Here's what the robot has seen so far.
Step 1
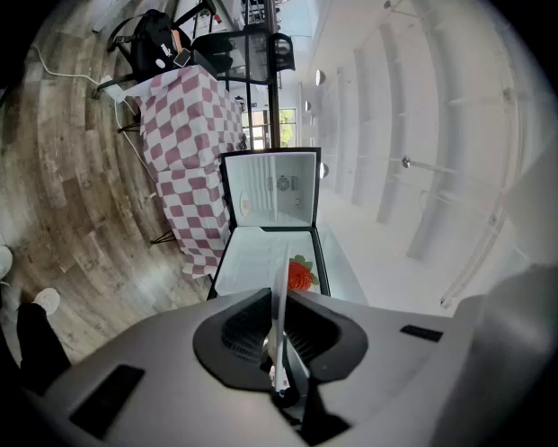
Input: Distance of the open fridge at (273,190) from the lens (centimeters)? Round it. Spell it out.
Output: Eighty-five centimetres
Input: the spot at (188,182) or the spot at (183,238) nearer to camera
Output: The spot at (188,182)
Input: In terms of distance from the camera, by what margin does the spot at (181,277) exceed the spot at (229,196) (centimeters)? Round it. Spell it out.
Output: Fifty-two centimetres
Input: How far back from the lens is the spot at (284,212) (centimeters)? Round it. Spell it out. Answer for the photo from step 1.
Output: Eighty-six centimetres
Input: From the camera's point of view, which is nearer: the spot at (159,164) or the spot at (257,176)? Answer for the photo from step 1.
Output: The spot at (159,164)
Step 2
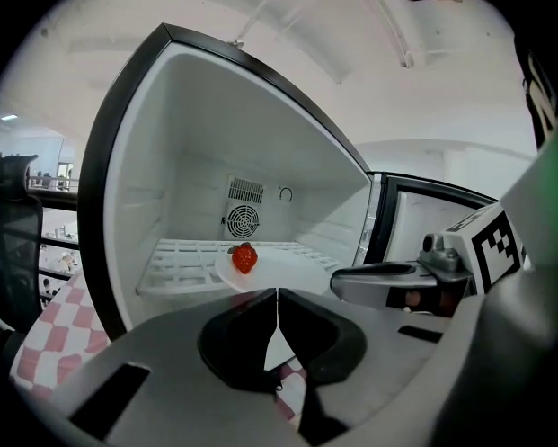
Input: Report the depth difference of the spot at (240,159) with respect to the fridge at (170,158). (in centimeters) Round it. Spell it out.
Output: Eight centimetres
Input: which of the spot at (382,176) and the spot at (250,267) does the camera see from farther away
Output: The spot at (382,176)
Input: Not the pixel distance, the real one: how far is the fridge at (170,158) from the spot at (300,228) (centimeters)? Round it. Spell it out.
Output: Thirty-six centimetres
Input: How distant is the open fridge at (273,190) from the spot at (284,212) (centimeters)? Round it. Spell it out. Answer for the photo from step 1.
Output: Sixteen centimetres
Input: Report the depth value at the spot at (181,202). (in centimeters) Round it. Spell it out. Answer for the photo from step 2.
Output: Twenty-three centimetres
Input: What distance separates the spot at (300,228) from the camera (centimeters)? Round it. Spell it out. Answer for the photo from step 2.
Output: Forty-one centimetres
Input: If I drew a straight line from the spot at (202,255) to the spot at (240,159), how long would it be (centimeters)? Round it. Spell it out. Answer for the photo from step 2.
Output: Twenty centimetres
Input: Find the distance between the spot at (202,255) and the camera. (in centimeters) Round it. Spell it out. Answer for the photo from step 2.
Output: Nineteen centimetres
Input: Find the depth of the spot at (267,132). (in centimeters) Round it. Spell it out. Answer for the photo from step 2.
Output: Fifteen centimetres
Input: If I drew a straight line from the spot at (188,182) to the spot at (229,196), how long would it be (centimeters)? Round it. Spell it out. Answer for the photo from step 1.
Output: Twenty-one centimetres
